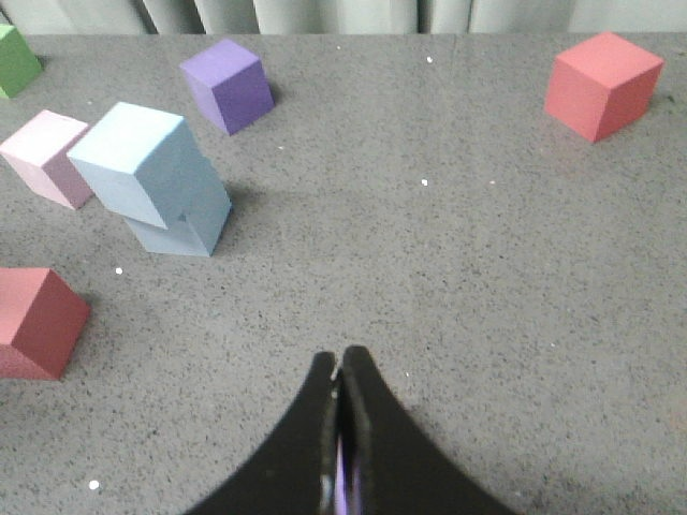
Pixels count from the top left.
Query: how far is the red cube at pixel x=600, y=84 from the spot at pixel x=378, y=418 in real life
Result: ~17.2 in.
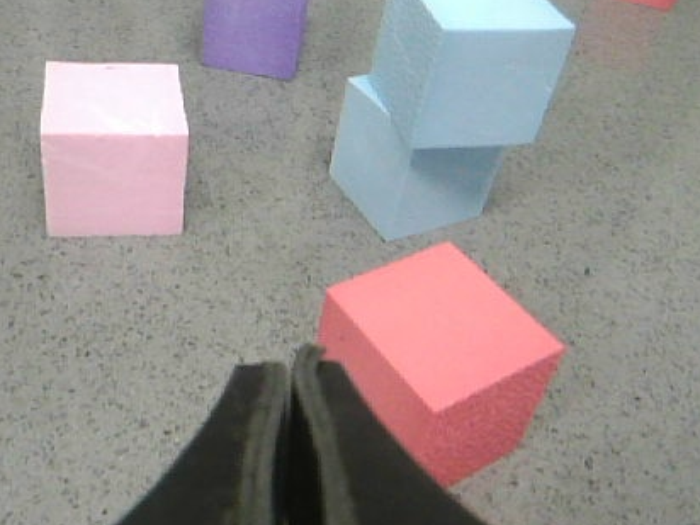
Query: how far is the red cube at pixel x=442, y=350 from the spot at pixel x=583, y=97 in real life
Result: ~12.9 in.
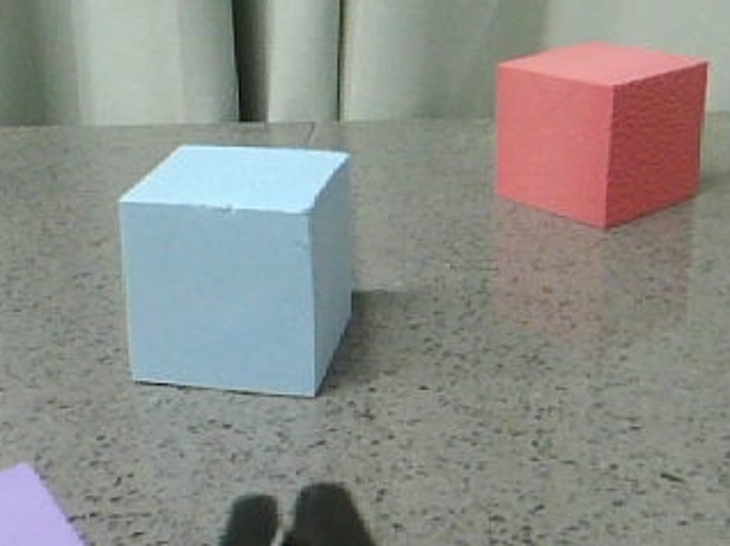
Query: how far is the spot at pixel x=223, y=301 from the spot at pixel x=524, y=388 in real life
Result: ~3.7 in.
